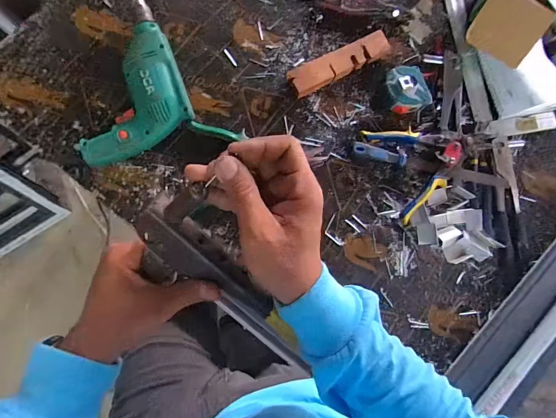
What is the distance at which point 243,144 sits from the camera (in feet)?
0.890

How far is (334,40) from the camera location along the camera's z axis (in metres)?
0.648

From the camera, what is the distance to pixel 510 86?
635mm

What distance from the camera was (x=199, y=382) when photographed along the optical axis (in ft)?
1.791

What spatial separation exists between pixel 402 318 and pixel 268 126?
0.409m

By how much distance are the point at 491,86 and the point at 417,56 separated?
16.2 centimetres

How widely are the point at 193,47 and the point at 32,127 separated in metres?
0.284

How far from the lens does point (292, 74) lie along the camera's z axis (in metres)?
0.608

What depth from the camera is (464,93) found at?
0.658 m

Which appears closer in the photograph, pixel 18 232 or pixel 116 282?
pixel 116 282

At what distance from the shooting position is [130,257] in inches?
13.14

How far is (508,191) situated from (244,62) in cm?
54.0

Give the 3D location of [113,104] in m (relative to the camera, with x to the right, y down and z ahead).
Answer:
(-0.273, -0.175, 0.596)

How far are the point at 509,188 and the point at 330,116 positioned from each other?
0.358 metres

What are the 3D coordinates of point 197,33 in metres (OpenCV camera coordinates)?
(-0.140, -0.308, 0.612)

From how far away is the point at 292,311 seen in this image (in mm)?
294

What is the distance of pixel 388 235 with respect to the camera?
2.053 feet

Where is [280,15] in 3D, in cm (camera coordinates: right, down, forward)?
(0.6, -35.9, 63.5)

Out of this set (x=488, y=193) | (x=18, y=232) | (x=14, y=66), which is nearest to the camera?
(x=14, y=66)

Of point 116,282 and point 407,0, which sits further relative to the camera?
point 407,0

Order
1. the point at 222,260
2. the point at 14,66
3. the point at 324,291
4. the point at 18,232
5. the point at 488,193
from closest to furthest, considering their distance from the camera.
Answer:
the point at 324,291
the point at 222,260
the point at 14,66
the point at 488,193
the point at 18,232

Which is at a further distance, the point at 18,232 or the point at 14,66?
the point at 18,232
